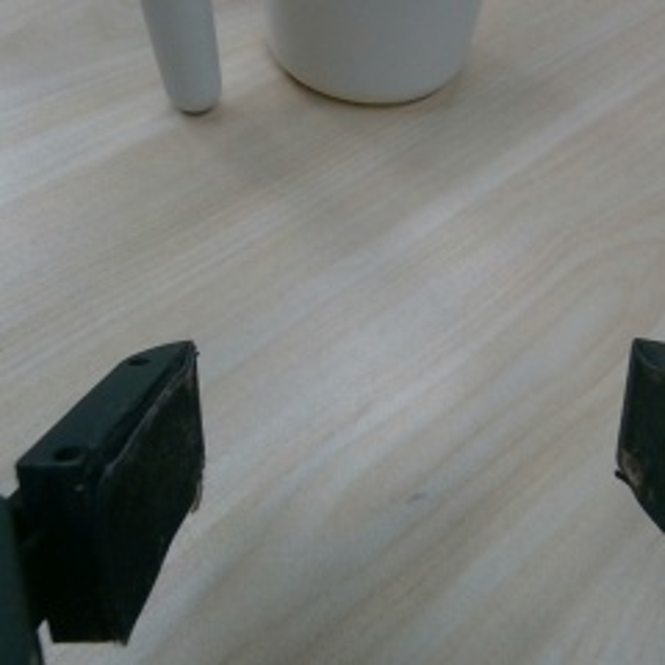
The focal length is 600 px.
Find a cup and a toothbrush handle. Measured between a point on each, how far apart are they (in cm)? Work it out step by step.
Cup: at (372, 42), depth ~ 17.9 cm
Toothbrush handle: at (184, 54), depth ~ 17.0 cm
Difference in the image plane ~ 5.4 cm
Depth difference = 17.9 - 17.0 = 0.9 cm
Distance = sqrt(difference in the image plane**2 + depth difference**2) = sqrt(5.4**2 + 0.9**2) = 5.5 cm
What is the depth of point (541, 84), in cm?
21.5
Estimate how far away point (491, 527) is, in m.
0.128
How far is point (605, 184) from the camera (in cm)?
18.9
